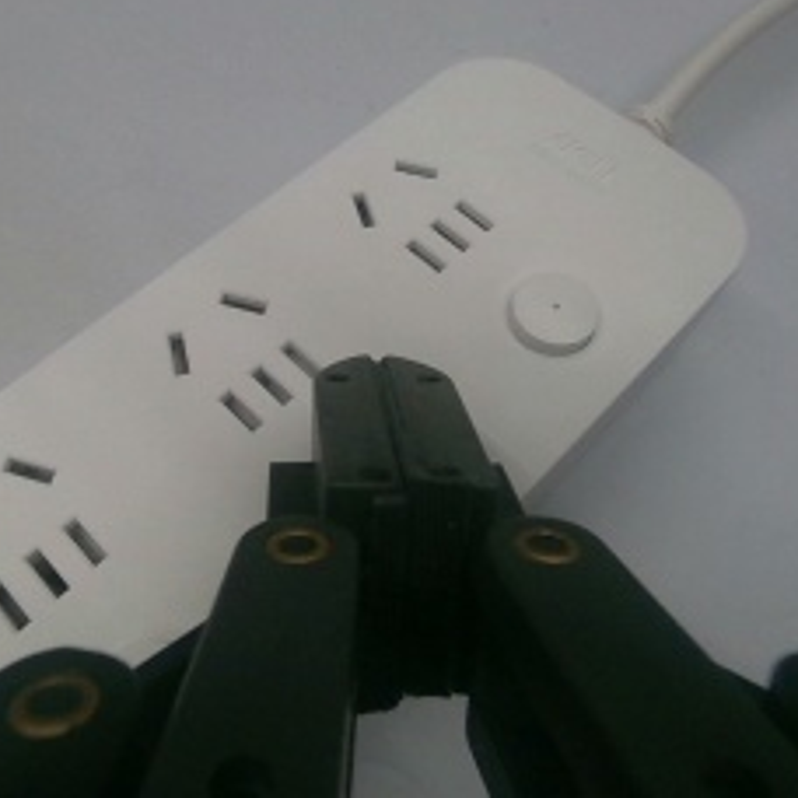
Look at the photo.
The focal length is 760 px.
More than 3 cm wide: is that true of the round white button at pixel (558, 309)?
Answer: no
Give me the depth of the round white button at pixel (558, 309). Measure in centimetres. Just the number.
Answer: 12.3
